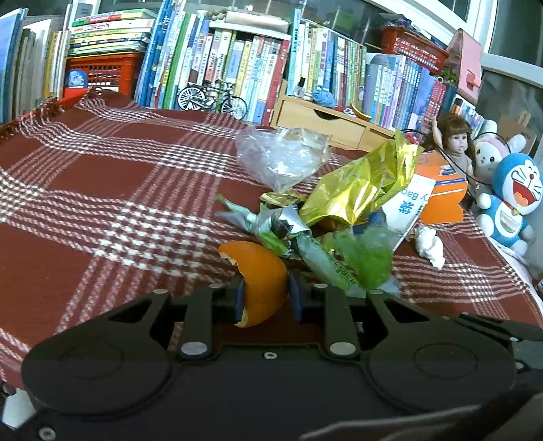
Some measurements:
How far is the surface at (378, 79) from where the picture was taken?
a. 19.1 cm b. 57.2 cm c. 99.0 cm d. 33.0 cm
b
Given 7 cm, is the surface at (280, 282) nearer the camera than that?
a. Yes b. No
b
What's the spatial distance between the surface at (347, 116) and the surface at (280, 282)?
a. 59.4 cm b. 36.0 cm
a
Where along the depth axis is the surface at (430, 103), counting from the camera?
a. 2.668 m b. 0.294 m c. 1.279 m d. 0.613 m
d
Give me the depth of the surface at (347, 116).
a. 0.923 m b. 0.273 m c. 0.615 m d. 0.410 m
c
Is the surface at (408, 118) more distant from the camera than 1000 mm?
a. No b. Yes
a
